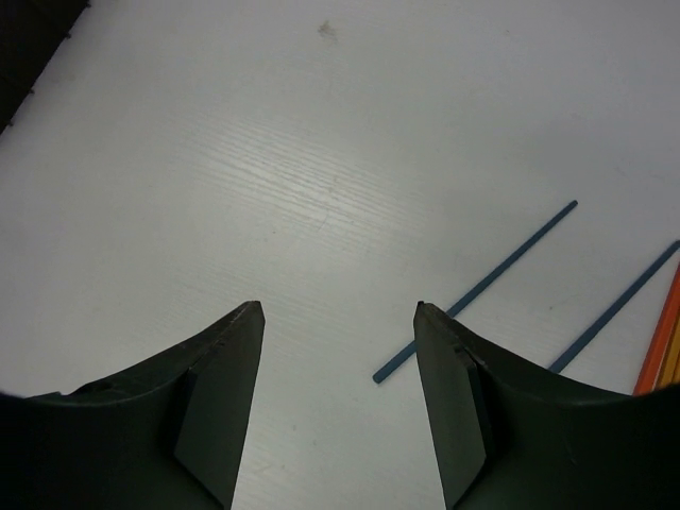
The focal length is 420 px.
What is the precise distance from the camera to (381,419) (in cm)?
27.7

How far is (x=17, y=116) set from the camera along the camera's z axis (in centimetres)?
35.3

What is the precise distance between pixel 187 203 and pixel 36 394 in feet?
0.59

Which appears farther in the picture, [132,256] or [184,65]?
[184,65]

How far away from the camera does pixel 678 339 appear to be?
0.866 feet

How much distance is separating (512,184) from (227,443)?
26.3cm

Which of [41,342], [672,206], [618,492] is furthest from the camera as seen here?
[41,342]

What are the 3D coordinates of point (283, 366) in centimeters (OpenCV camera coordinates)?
(-3.7, 7.8, 29.1)

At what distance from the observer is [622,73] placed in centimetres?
30.3

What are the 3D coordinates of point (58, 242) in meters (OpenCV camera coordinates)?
(-0.219, -0.008, 0.327)

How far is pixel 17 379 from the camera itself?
310mm

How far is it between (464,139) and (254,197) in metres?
0.16

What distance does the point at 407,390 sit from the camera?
0.28 m

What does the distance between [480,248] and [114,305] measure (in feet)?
0.89

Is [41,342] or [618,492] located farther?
[41,342]

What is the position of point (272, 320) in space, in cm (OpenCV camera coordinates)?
(-4.5, 4.8, 29.7)

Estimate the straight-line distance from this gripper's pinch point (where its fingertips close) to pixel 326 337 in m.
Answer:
0.15

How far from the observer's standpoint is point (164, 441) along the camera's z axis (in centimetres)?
6.9

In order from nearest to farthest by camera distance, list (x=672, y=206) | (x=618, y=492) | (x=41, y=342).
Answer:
(x=618, y=492) → (x=672, y=206) → (x=41, y=342)

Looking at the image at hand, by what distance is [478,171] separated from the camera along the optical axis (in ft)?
0.99

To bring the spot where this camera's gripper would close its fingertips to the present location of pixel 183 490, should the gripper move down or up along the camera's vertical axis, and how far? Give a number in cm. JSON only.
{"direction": "down", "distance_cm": 2.3}

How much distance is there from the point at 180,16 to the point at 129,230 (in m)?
0.19

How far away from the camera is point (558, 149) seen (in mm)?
298

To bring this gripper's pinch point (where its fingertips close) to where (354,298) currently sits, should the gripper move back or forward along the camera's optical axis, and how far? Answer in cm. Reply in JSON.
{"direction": "forward", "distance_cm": 14.5}

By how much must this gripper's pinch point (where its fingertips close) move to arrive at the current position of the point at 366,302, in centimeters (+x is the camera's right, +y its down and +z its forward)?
(2.1, 1.3, 14.4)

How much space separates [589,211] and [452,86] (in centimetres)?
13.4

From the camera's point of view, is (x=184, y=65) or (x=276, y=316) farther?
(x=184, y=65)
